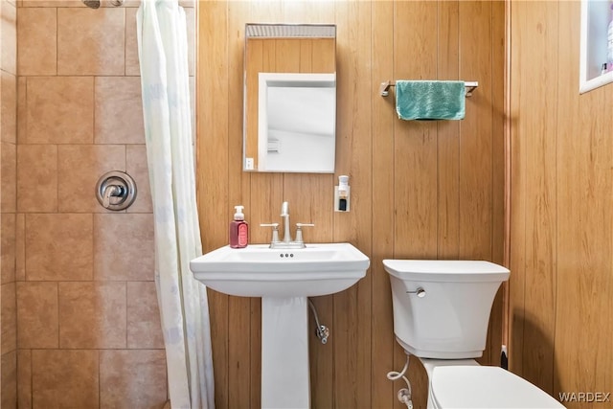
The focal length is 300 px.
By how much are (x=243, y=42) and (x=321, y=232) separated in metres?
0.99

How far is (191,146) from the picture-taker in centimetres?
135

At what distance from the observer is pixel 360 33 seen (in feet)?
4.79

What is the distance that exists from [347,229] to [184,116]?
900 mm

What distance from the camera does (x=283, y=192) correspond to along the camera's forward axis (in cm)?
147

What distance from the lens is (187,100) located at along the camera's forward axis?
4.39 ft

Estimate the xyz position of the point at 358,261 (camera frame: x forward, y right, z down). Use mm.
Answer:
(1028, 178, 192)

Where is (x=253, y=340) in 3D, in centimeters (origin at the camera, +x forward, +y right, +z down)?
(146, -26, 66)

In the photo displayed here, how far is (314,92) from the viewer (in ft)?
4.72

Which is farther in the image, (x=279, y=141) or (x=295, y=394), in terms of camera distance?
(x=279, y=141)

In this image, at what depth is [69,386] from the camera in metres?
1.43

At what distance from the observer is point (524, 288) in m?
1.34

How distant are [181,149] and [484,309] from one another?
4.64 ft

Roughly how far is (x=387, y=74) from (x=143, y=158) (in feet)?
4.06

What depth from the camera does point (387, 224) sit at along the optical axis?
1.47m

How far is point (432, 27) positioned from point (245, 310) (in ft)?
5.39

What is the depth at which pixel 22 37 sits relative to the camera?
142cm

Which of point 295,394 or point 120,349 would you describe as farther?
point 120,349

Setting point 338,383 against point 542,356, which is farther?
point 338,383

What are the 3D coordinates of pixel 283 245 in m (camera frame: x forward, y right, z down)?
(1.39, -0.10, 0.19)

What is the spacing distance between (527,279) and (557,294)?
0.57ft
